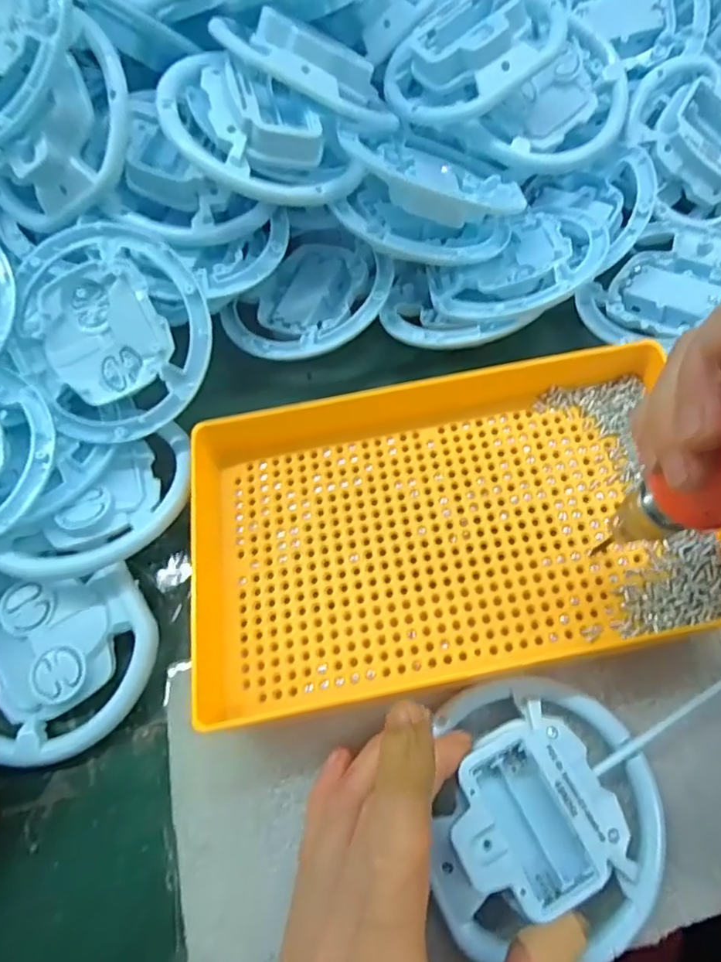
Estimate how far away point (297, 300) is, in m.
0.332
